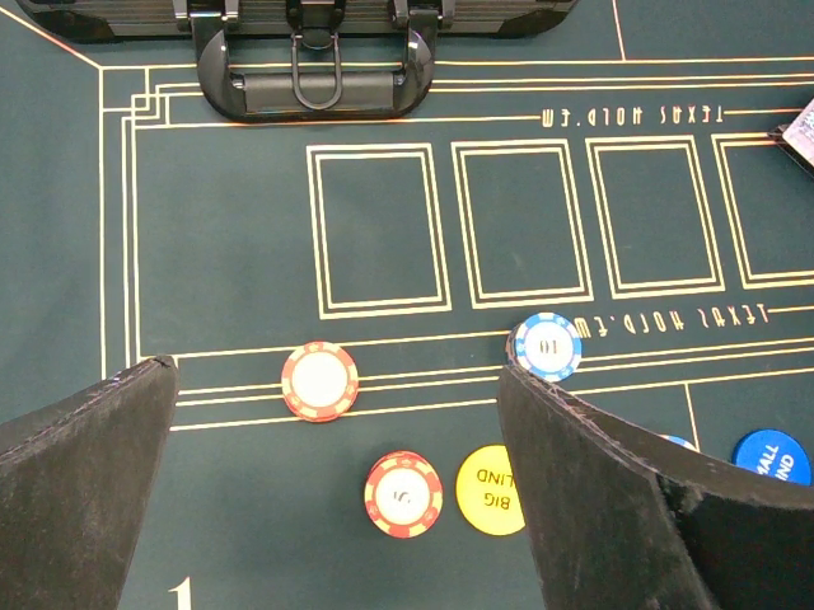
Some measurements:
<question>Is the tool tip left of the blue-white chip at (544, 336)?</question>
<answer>yes</answer>
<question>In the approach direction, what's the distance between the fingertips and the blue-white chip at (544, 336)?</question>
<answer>approximately 11 centimetres</answer>
